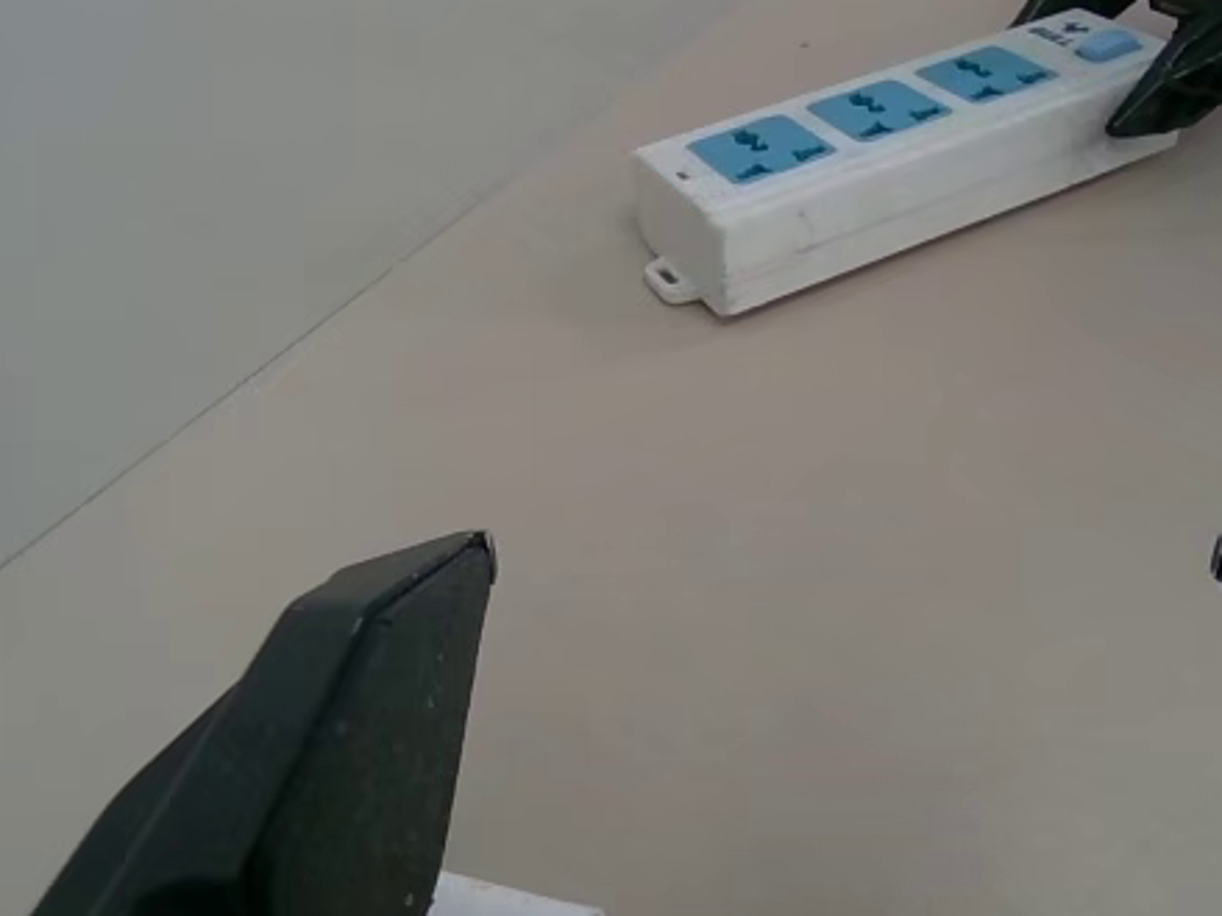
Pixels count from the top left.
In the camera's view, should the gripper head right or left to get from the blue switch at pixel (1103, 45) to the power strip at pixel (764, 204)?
left

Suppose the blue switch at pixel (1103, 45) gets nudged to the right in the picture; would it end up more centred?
no

